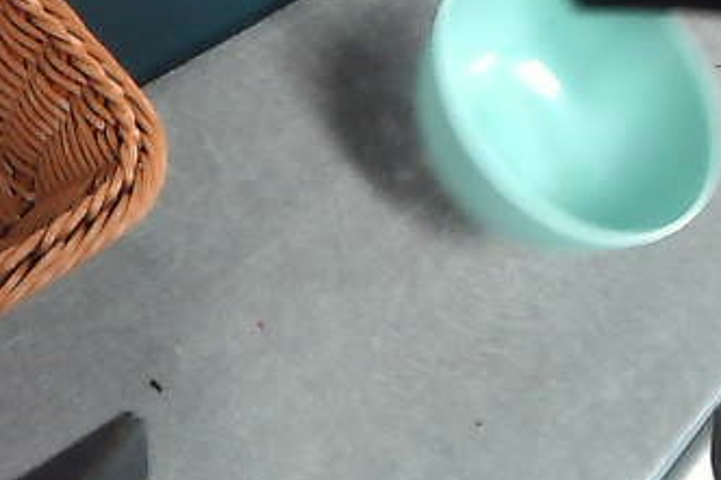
After the wrist spins the camera 360 degrees about its viewing axis, where does the mint-green bowl at (574, 122) appear, left or right?
Right.
If the image were rotated by four quarter turns, would the mint-green bowl at (574, 122) sit on the left or right?
Right.
